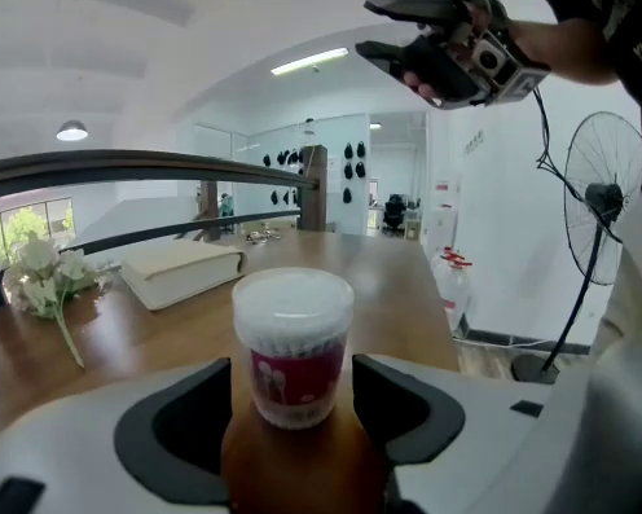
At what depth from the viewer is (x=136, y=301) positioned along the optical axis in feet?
0.628

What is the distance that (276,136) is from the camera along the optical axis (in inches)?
133.99

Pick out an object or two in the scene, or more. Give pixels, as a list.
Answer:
- cotton swab container (294, 346)

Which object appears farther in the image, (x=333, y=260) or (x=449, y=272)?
(x=449, y=272)

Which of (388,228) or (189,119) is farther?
(388,228)

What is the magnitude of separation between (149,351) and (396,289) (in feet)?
0.962

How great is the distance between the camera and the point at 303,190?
4.207 ft

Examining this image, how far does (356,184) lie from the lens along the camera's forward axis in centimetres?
312.2

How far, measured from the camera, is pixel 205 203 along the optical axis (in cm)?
197.7

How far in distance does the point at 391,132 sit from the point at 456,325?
5645 millimetres

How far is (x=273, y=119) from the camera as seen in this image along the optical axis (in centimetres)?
327.1

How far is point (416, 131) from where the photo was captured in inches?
188.06

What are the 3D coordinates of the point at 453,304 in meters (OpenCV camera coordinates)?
(0.936, 0.324, 1.248)

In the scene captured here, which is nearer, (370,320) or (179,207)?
(370,320)

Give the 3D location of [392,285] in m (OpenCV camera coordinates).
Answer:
(0.105, 0.041, 0.281)

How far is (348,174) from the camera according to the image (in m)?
3.116

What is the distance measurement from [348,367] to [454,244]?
2.255m

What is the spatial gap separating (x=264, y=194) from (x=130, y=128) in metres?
3.210
